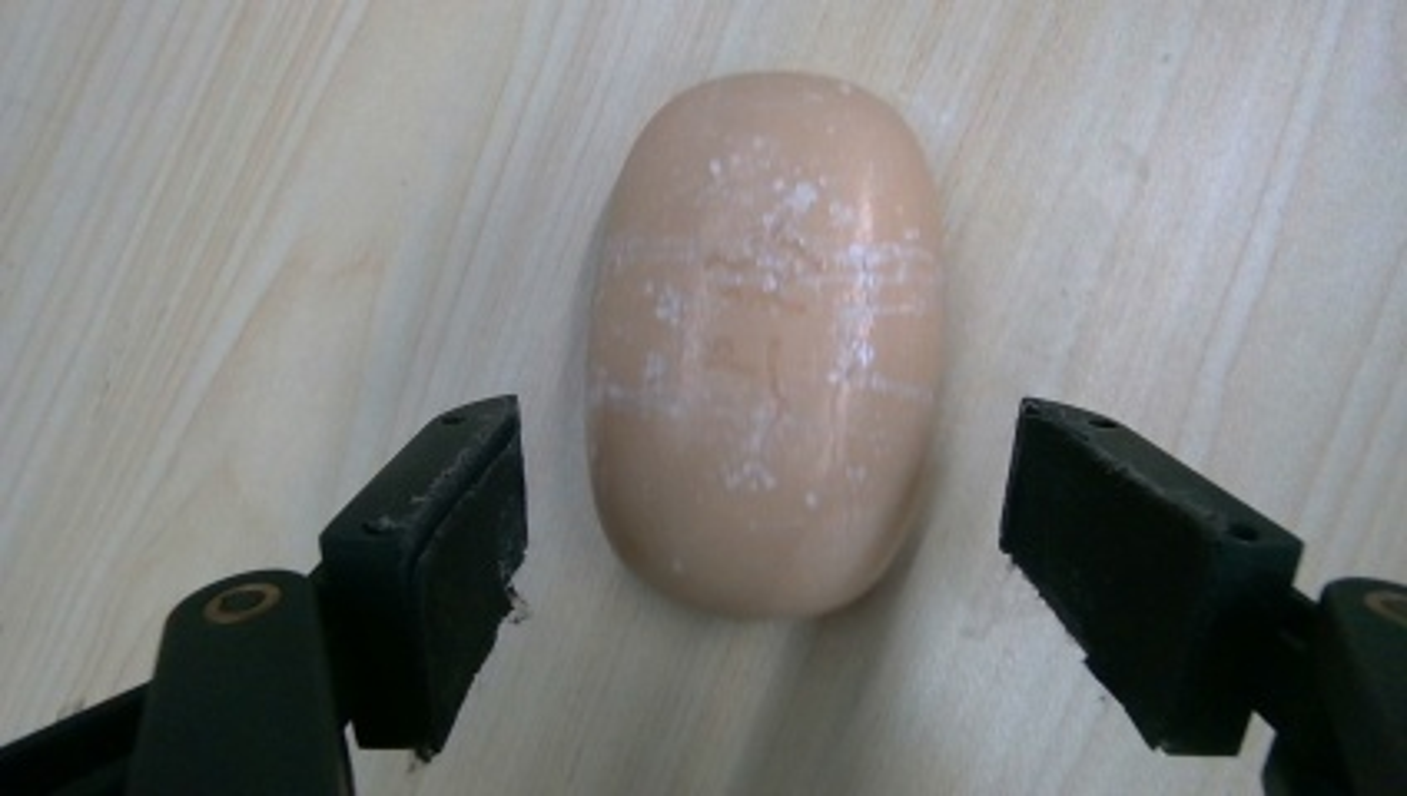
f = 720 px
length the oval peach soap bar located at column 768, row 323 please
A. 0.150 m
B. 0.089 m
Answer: B
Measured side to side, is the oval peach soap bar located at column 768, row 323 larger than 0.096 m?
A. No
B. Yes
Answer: A
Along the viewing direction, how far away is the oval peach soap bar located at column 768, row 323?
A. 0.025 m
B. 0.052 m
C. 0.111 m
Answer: C
